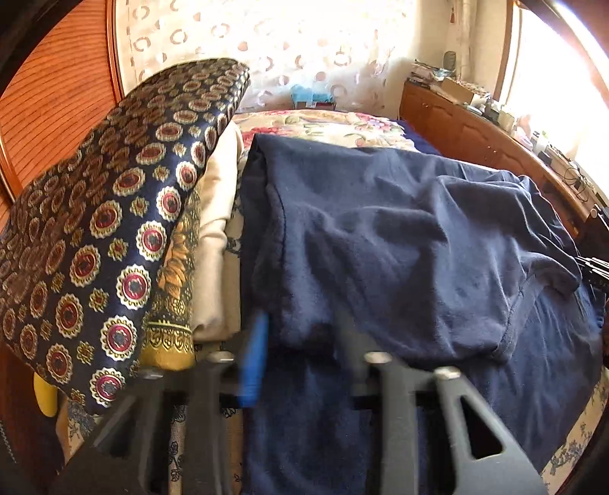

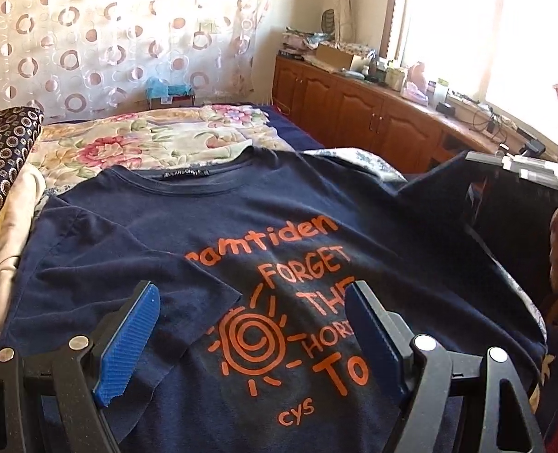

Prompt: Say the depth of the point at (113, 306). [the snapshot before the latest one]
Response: Measured from the camera, the point at (113, 306) is 6.0 centimetres away.

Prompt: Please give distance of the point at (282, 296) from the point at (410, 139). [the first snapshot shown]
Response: A string stretched from the point at (282, 296) to the point at (410, 139) would measure 125.2 centimetres.

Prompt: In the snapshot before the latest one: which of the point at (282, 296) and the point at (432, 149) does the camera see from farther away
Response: Of the pair the point at (282, 296) and the point at (432, 149), the one farther out is the point at (432, 149).

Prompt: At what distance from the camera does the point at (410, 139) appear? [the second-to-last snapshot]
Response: From where the picture was taken, the point at (410, 139) is about 102.1 centimetres away.

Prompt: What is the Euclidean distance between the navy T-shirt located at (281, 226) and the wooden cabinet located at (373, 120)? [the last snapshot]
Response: From the navy T-shirt located at (281, 226) to the wooden cabinet located at (373, 120) it is 139.8 centimetres.

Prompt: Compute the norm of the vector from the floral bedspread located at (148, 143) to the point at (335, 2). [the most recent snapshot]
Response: The Euclidean distance from the floral bedspread located at (148, 143) to the point at (335, 2) measures 181.8 centimetres.

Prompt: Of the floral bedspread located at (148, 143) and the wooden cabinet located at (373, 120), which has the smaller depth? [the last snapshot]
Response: Between the floral bedspread located at (148, 143) and the wooden cabinet located at (373, 120), the one more in the foreground is the floral bedspread.

